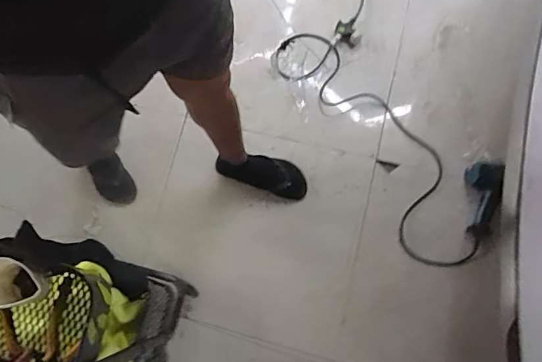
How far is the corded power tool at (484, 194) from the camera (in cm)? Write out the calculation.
Opposite edges: (485, 161), (478, 239)
Physical span parallel to the image plane ≈ 21.4 cm
Span in the image = √((485 − 478)² + (239 − 161)²) = 78 px
Focal length ≈ 430 px
Depth = focal length × physical span / span in the image = 430 × 21.4 / 78 = 118.0 cm
